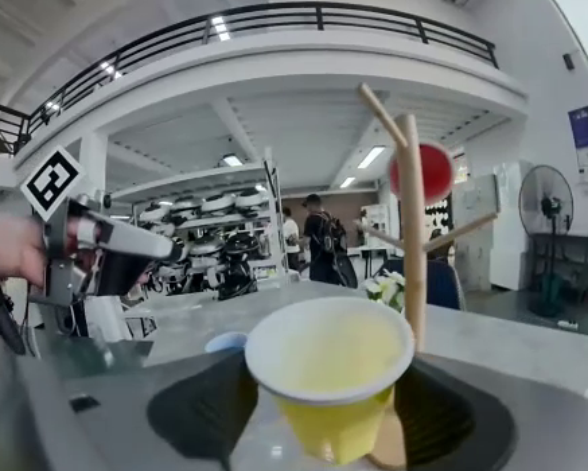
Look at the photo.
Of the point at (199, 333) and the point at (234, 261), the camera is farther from the point at (234, 261).
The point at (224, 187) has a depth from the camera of 2.31m.
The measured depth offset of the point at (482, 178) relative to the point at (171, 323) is 1.52m.
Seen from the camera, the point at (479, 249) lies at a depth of 2.25m.
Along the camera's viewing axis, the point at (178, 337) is 0.51m out.
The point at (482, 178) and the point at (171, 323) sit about 3.65m from each other.
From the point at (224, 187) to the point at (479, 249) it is 3.63m.
